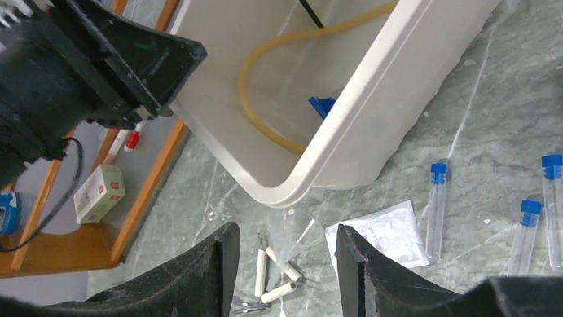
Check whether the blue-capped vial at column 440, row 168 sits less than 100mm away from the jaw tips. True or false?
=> false
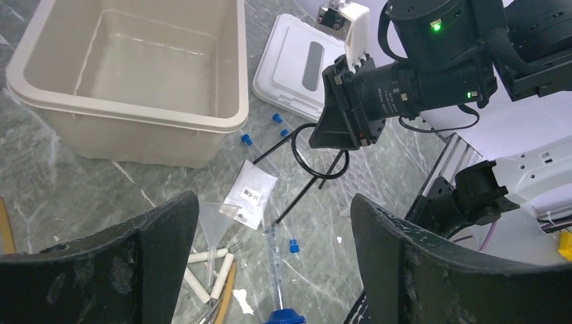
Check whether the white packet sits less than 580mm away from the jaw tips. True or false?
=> true
